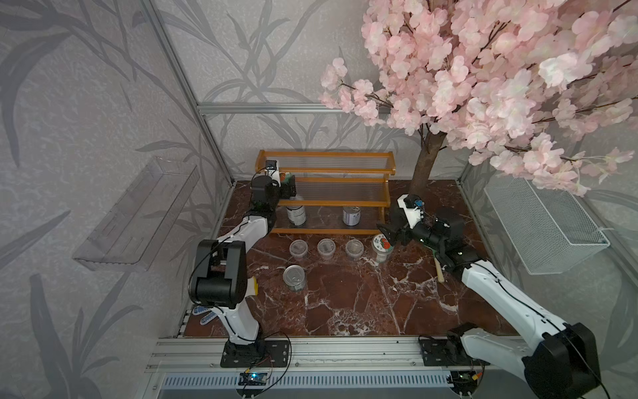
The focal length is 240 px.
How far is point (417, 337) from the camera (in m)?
0.772
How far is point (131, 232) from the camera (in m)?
0.688
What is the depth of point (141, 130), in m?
0.717
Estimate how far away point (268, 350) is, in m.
0.752
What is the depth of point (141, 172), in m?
0.709
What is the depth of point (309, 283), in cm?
90.1
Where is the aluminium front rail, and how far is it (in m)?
(171, 364), 0.733 m
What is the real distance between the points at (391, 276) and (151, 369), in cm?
81.3
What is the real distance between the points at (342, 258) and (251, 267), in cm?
35.1
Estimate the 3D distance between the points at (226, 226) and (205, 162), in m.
0.291
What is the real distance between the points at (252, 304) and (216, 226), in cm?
43.9
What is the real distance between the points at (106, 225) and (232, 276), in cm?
39.2
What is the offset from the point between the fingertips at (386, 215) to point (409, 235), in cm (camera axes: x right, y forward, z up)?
5.0, -7.7, -5.2
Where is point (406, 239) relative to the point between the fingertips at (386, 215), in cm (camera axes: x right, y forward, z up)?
4.0, -8.0, -6.1
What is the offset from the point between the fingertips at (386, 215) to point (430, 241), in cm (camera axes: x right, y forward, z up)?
9.2, -12.0, -6.0
